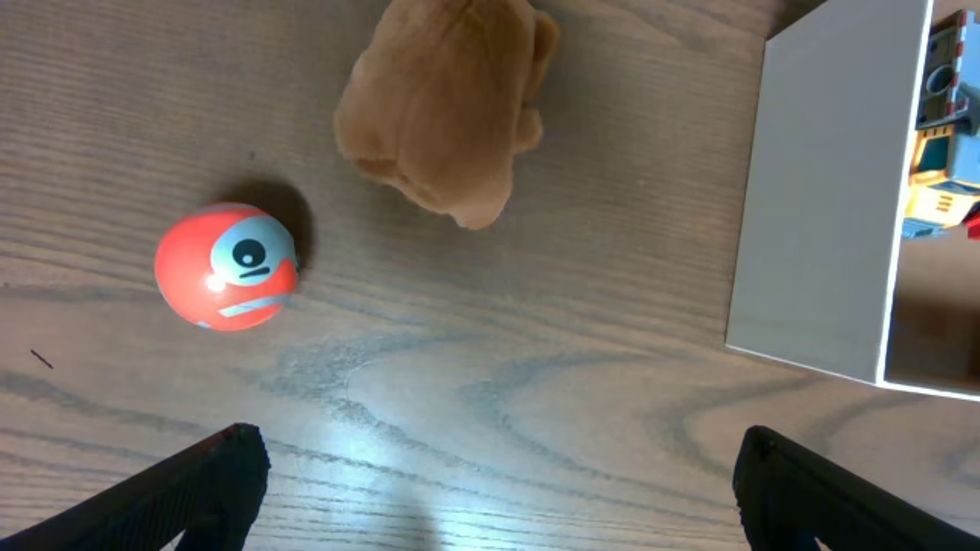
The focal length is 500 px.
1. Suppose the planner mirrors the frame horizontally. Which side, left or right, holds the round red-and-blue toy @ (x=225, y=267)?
Right
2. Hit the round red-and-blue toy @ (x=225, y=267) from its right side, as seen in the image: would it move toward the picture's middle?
No
